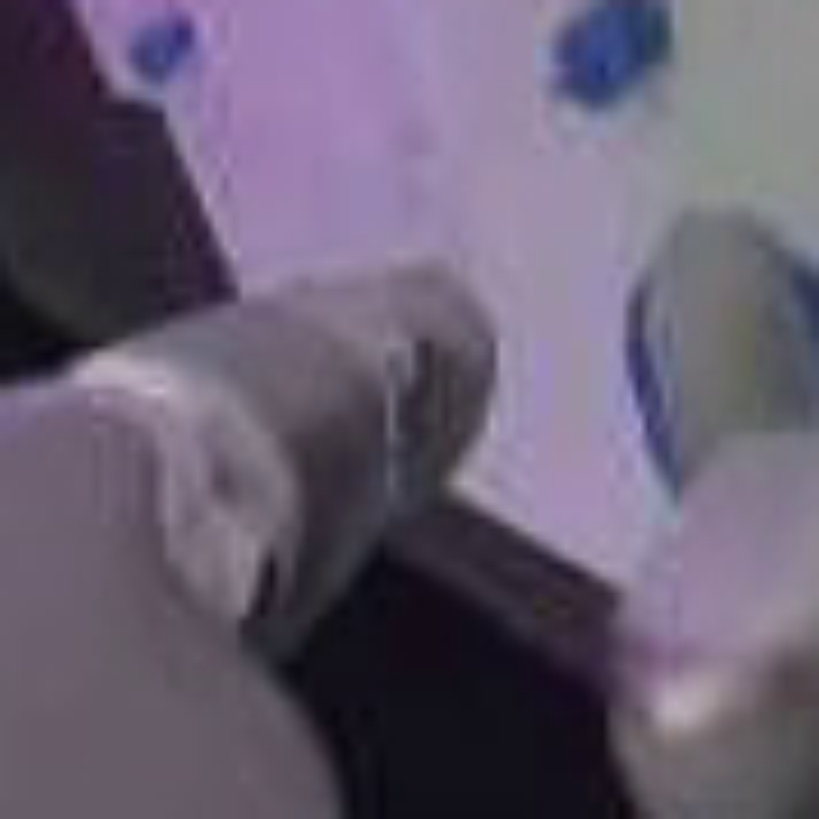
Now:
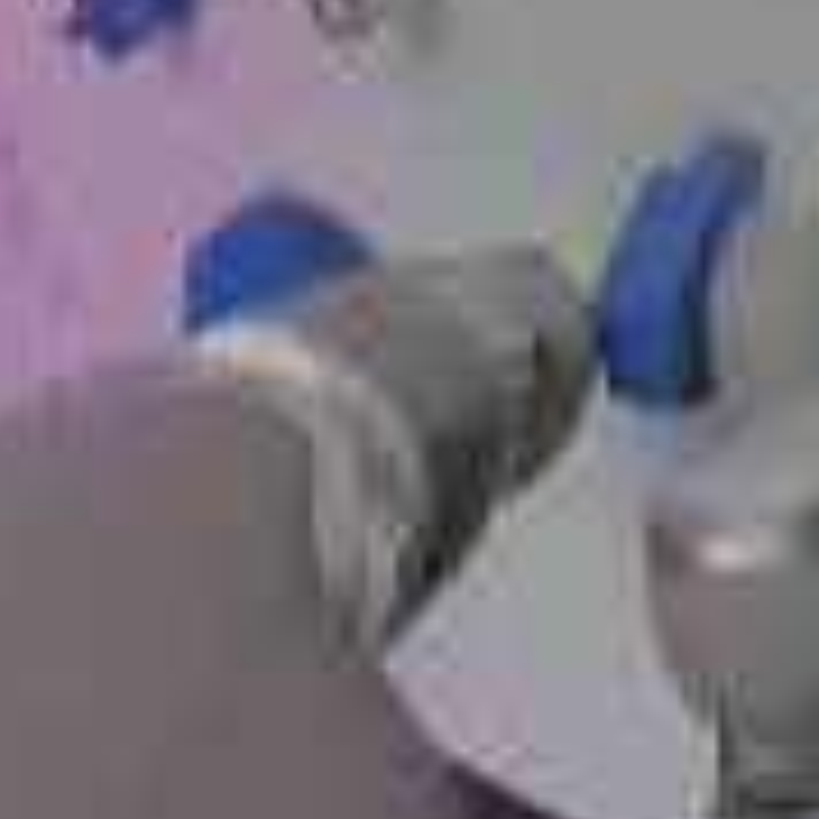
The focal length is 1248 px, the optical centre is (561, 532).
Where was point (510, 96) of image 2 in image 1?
out of view
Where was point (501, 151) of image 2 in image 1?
out of view
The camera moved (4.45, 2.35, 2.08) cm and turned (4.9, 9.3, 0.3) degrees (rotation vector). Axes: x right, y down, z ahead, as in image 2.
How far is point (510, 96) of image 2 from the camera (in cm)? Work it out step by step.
Match in image 1: out of view, so can't triangulate
Estimated depth ~ 16.1 cm
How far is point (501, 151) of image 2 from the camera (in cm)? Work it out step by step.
Match in image 1: out of view, so can't triangulate
Estimated depth ~ 16.7 cm
